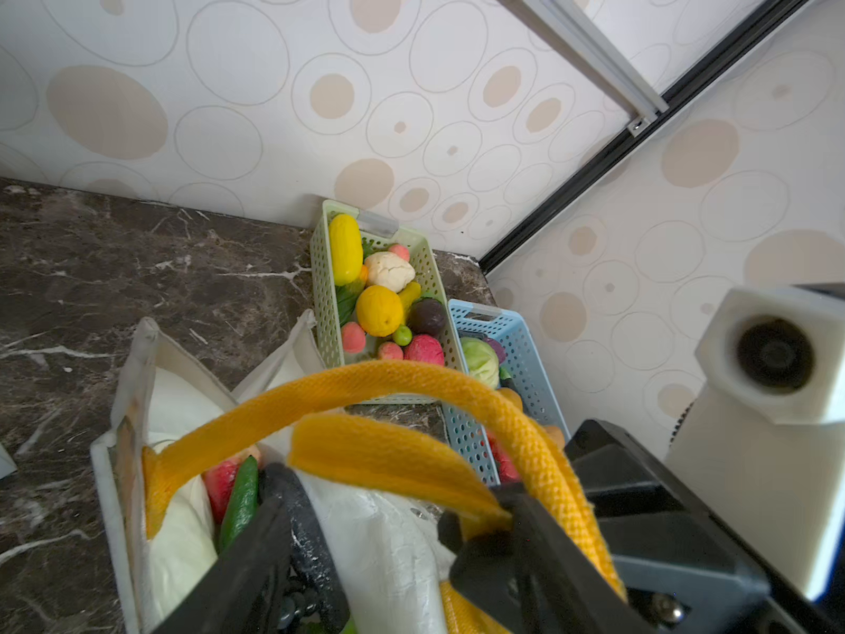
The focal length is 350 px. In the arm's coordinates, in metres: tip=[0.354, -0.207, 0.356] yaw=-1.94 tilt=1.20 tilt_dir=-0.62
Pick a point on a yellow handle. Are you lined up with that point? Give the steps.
Yellow handle: at (539, 454)
Where the gripper would land, going straight down: (192, 586)
Gap right in the picture ≈ 0.025 m
Gap up in the picture ≈ 0.013 m
Picture right, in the arm's axes = (cos(yaw), sin(yaw)) = (cos(-1.94), sin(-1.94)) = (-0.361, -0.933)
Picture up, in the arm's axes = (-sin(yaw), cos(yaw)) = (0.933, -0.361)
Move = gap right · picture right + gap up · picture up = 0.025 · (-0.361, -0.933) + 0.013 · (0.933, -0.361) = (0.003, -0.028) m
New position = tip + move = (0.354, -0.207) + (0.003, -0.028) = (0.357, -0.235) m
Distance to move = √(0.003² + (-0.028)²) = 0.028 m
Lined up (within 0.02 m)? 0.028 ≥ 0.02, so no
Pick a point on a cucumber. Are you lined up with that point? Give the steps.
Cucumber: at (247, 494)
Where the gripper would land, going straight down: (192, 586)
Gap right in the picture ≈ 0.014 m
Gap up in the picture ≈ 0.060 m
Picture right, in the arm's axes = (cos(yaw), sin(yaw)) = (cos(-1.94), sin(-1.94)) = (-0.361, -0.933)
Picture up, in the arm's axes = (-sin(yaw), cos(yaw)) = (0.933, -0.361)
Move = gap right · picture right + gap up · picture up = 0.014 · (-0.361, -0.933) + 0.060 · (0.933, -0.361) = (0.051, -0.035) m
New position = tip + move = (0.354, -0.207) + (0.051, -0.035) = (0.405, -0.242) m
Distance to move = √(0.051² + (-0.035)²) = 0.062 m
Lined up (within 0.02 m)? 0.062 ≥ 0.02, so no
